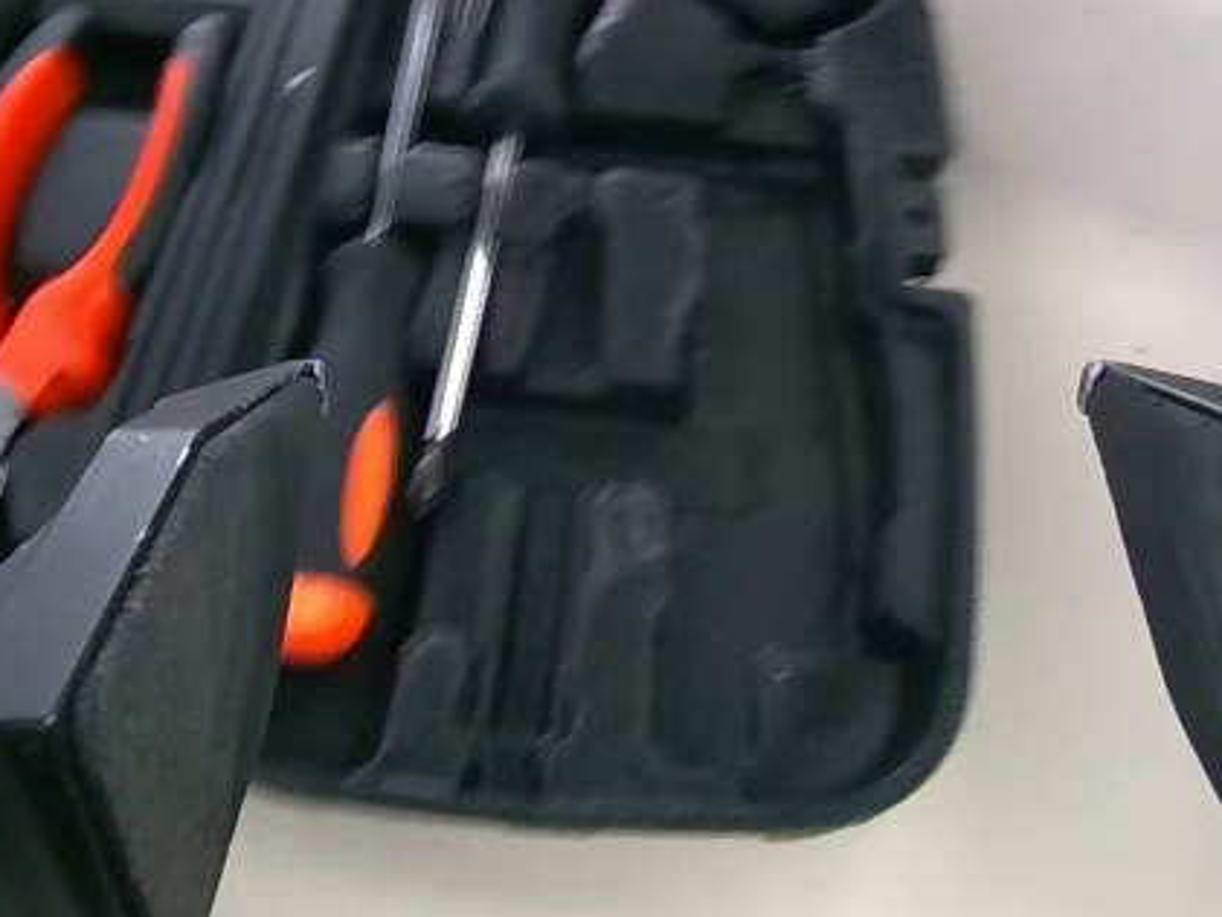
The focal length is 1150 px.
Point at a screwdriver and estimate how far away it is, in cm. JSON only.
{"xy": [370, 274], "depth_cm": 22.8}
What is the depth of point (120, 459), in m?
0.075
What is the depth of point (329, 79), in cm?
25.1
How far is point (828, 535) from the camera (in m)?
0.213
